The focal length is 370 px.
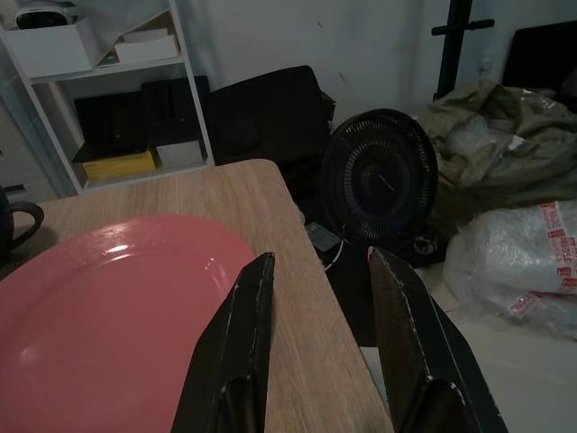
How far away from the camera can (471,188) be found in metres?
0.965

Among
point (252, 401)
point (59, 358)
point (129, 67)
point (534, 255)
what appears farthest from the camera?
point (129, 67)

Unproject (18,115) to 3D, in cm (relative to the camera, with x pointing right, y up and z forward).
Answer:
(-81.8, 30.7, 110.3)

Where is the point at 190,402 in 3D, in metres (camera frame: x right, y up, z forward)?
(-0.019, -0.034, 0.068)

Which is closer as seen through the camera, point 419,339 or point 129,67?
point 419,339

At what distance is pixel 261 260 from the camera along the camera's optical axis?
0.319 feet

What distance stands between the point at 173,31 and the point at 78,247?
1.121m

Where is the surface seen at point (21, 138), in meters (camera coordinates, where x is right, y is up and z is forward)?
(-0.812, 0.237, 1.105)

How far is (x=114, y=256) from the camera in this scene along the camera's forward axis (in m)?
0.301

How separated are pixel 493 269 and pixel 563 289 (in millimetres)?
155

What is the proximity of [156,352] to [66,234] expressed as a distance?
17.8 cm

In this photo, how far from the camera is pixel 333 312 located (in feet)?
0.799

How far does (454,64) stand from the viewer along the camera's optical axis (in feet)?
4.762

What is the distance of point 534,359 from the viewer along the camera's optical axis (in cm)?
92.1

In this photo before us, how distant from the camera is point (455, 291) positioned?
104.3 centimetres

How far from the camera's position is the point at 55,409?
210 mm

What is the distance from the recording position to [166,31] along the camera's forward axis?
3.795 feet

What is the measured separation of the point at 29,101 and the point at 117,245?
1180 millimetres

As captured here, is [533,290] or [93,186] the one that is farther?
[93,186]

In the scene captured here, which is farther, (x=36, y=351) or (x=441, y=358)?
(x=36, y=351)

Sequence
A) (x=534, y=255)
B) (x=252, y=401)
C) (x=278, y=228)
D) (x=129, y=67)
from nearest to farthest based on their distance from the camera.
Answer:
1. (x=252, y=401)
2. (x=278, y=228)
3. (x=534, y=255)
4. (x=129, y=67)

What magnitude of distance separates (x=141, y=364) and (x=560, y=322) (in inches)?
41.87

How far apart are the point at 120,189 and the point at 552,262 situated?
947mm
